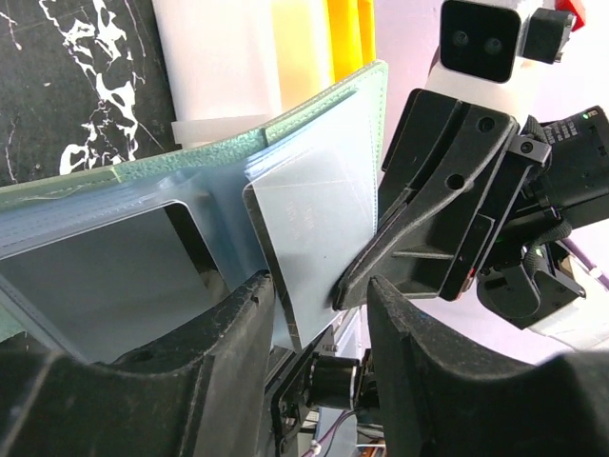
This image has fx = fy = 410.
[request] Nearer to camera: the pale grey sheet located at (315, 224), or the spot at (3, 195)?
[reply] the spot at (3, 195)
[request] How distant is the pale grey sheet located at (315, 224) from the spot at (3, 195) in cm? A rough figure will do.
[reply] ~9 centimeters
[request] Say whether the spot at (46, 101) sits closer to the lens than the spot at (352, 290) does. Answer yes or no.
[reply] no
[request] What's the range from the camera to the spot at (22, 171) in cm? A rough figure will do.
[reply] ~19 centimeters
[request] Give the depth of the spot at (598, 344) relative to the camera. [cm] A rough figure will do.
[reply] ~32 centimeters
[request] Give me the depth of the spot at (108, 351). [cm] A rough figure will do.
[reply] ~14 centimeters
[request] What's the depth of the spot at (208, 348) in this frame in cm? A rough figure will do.
[reply] ~8 centimeters
